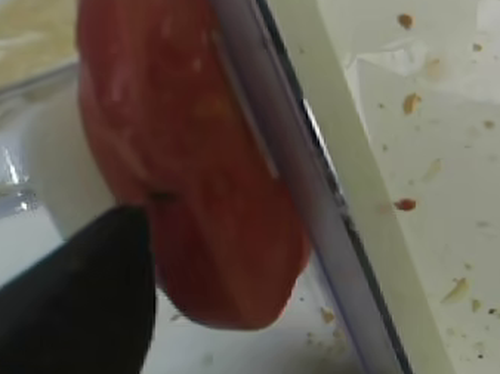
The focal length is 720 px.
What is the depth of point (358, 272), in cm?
21.2
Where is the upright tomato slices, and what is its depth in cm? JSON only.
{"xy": [179, 153], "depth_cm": 14.0}
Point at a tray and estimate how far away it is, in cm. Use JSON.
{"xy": [475, 64], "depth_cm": 19.5}
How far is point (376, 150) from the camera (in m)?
0.203
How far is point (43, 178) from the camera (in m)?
0.138
